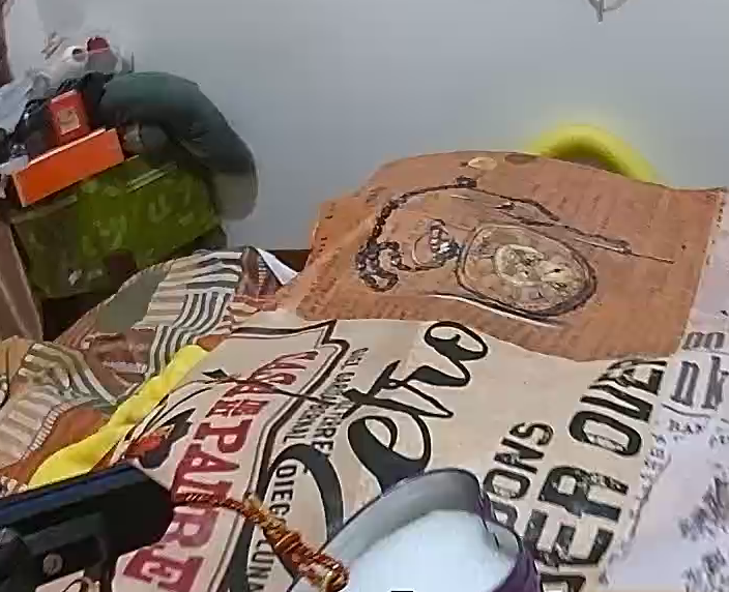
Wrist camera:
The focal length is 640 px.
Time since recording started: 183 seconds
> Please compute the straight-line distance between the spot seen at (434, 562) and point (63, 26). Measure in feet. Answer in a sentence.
The direct distance between the spot seen at (434, 562) and point (63, 26) works out to 7.3 ft.
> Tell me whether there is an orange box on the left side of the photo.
Yes, there is an orange box on the left side.
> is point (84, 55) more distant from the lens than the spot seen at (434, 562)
Yep
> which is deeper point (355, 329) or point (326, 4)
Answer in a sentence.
Between point (355, 329) and point (326, 4), the more distant from the lens is point (326, 4).
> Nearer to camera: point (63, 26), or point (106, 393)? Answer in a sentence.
Between point (63, 26) and point (106, 393), the one that comes first in depth is point (106, 393).
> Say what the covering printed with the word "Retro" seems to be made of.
It seems to be made of fabric.
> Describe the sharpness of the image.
Somewhat soft and grainy
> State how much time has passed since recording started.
183 seconds
